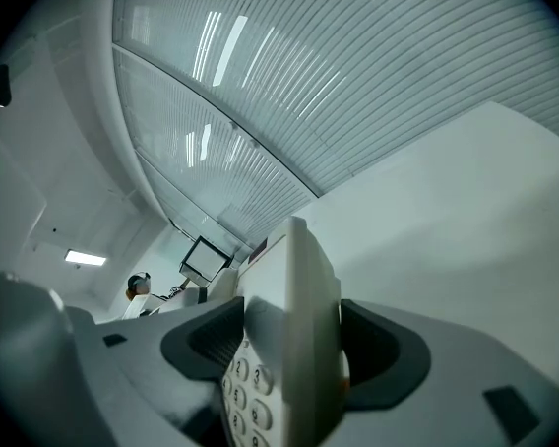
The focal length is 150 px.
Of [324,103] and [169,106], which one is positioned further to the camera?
[169,106]

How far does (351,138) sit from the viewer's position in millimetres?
373

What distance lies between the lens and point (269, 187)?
27.37 inches

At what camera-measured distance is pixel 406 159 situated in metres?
0.27

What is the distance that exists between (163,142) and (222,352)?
1.29m

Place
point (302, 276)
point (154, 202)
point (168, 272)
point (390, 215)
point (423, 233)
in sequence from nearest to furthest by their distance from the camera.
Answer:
point (302, 276)
point (423, 233)
point (390, 215)
point (154, 202)
point (168, 272)

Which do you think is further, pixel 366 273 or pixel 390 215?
pixel 390 215

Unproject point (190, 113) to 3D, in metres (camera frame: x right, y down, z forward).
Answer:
(-0.428, -0.516, 0.555)

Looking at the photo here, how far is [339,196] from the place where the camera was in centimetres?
44.7

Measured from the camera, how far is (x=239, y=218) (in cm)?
110.9

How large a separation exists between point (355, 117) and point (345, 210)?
0.851 ft

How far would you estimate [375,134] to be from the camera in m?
0.33

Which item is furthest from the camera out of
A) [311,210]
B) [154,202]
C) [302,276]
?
[154,202]

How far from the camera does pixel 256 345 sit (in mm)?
81

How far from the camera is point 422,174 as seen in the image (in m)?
0.21

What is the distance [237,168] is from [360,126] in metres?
0.56

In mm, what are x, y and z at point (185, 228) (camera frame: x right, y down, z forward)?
(-2012, 117, 2921)

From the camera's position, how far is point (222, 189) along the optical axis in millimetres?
918

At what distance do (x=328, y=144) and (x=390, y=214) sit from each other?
12.19 inches

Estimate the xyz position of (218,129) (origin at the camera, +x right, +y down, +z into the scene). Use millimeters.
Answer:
(-266, -406, 562)

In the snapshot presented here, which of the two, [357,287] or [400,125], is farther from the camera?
[400,125]

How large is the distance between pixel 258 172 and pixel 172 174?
1035 mm

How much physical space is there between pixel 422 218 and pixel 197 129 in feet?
2.93
